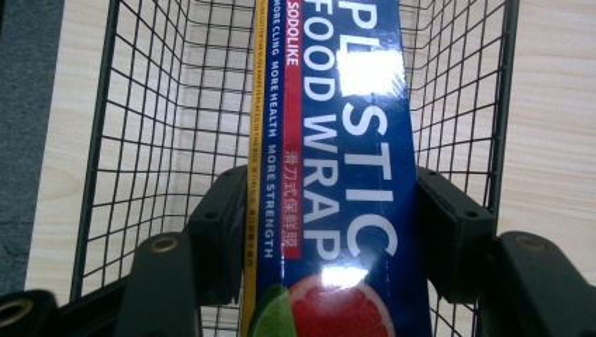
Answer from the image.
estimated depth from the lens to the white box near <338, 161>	Not in this picture.
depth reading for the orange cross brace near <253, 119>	Orange cross brace not found.
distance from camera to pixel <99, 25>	18.2 centimetres.
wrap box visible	Yes.
